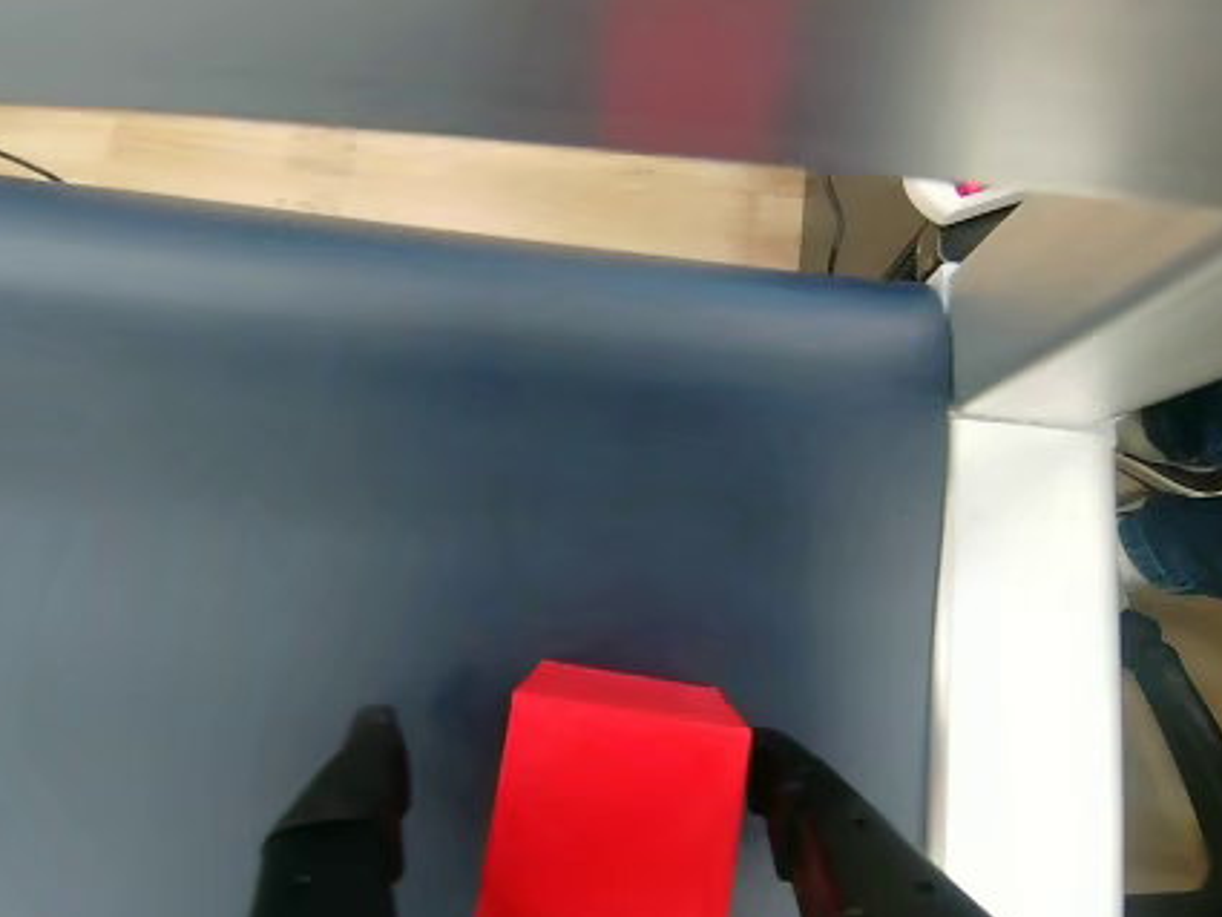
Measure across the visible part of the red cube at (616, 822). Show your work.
Real size ≈ 3.2 cm
Edge pixels: (495, 803), (736, 842)
Size in pixels = sqrt((736 - 495)^2 + (842 - 803)^2) = 244 px
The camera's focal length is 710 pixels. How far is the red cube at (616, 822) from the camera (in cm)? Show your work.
Distance from the camera = focal length * real size / size in pixels = 710 * 3.2 / 244 = 9.3 cm
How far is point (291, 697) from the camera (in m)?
0.128
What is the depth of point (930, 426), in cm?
12.7
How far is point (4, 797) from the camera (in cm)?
12.8
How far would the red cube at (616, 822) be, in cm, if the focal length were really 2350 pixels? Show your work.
Distance from the camera = focal length * real size / size in pixels = 2350 * 3.2 / 244 = 30.8 cm
